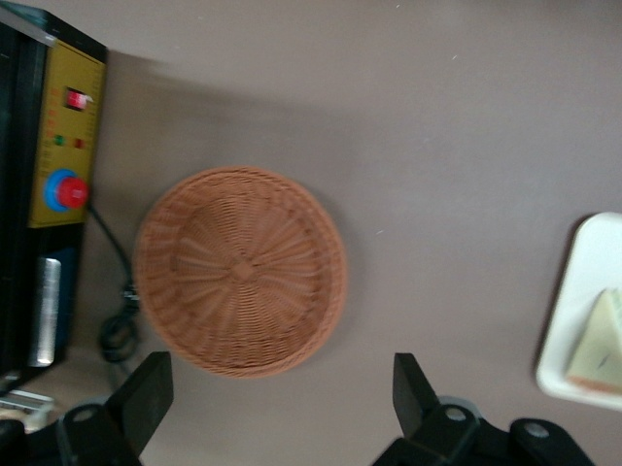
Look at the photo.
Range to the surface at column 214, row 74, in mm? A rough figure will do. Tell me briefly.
It's 534 millimeters away.
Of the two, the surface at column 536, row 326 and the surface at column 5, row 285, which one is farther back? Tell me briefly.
The surface at column 536, row 326 lies farther out.
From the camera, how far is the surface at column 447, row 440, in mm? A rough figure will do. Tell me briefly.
It's 93 millimeters away.
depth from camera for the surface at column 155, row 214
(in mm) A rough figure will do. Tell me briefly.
Somewhere near 507 millimeters.
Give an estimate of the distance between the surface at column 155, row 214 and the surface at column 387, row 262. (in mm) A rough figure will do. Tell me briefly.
I get 328 millimeters.
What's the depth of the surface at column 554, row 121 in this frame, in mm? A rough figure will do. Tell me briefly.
Roughly 502 millimeters.
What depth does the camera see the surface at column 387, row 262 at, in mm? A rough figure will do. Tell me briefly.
It's about 545 millimeters away.
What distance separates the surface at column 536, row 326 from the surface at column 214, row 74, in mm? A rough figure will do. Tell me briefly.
roughly 586 millimeters
